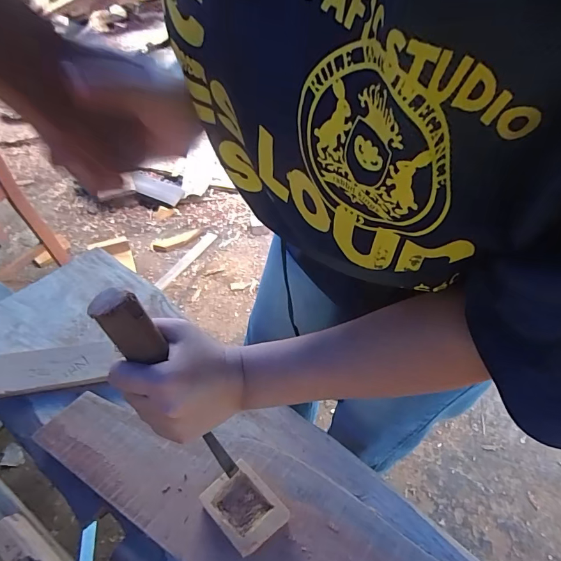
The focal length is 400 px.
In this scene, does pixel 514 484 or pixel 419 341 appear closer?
pixel 419 341

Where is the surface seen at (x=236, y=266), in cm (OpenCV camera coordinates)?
(-17.8, -5.1, 169.3)

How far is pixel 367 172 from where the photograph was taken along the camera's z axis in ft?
0.586

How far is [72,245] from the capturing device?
5.935 ft

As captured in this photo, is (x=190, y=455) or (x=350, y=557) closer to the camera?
(x=350, y=557)

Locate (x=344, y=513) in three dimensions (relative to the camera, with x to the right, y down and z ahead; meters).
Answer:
(0.072, 0.264, 0.425)

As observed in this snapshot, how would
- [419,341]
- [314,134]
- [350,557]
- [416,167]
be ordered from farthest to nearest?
[350,557] → [419,341] → [314,134] → [416,167]

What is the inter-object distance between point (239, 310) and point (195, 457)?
1.033 metres

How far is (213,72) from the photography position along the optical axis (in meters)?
0.246

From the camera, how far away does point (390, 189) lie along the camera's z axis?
0.173 m

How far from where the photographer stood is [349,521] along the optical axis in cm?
41.8

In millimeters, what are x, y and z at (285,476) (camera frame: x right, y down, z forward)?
(7, 237, 458)

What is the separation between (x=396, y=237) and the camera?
20.1 centimetres

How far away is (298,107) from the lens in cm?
19.3

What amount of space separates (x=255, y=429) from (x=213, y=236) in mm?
1398

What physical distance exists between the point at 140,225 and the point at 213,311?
0.652 meters

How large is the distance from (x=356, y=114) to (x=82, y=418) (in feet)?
1.708

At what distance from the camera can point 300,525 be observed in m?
0.419

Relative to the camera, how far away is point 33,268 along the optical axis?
168.1 cm

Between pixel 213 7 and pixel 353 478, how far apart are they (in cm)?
47.4

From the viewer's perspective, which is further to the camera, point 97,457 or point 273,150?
point 97,457

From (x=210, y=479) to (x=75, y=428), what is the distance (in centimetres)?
19.5

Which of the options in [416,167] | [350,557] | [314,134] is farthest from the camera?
[350,557]
